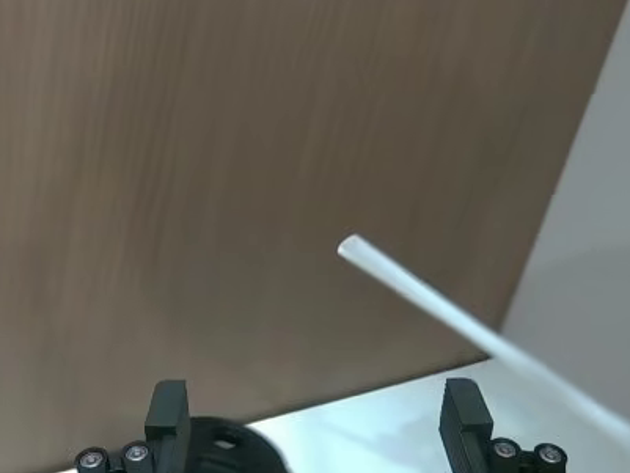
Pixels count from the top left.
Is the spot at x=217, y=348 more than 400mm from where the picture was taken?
yes
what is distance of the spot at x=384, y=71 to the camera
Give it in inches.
That's 19.6in.
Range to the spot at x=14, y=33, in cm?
Depth: 30.6cm.
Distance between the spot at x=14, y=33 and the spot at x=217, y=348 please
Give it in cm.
Straight line: 27.2cm.
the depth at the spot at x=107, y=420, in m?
Close to 0.437m.
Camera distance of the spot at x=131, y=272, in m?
Estimated at 0.405m.
